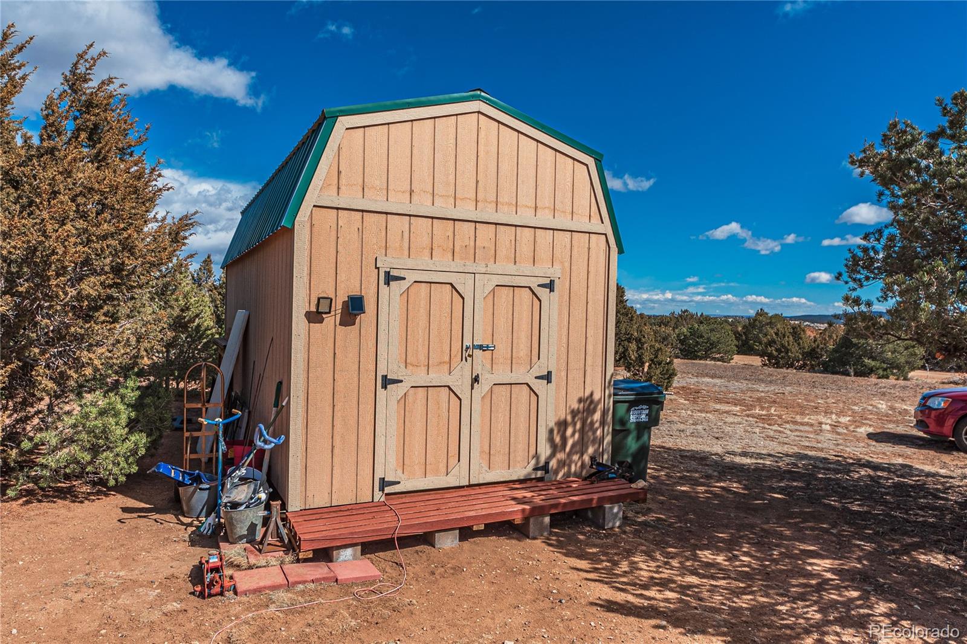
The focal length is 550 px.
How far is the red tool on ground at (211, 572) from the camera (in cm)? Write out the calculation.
Opposite edges: (214, 551), (214, 596)
True size: about 30.0 cm
Size in pixels = 596 - 551 = 45 px
Depth = focal length * true size / size in pixels = 550 * 30.0 / 45 = 366.7 cm
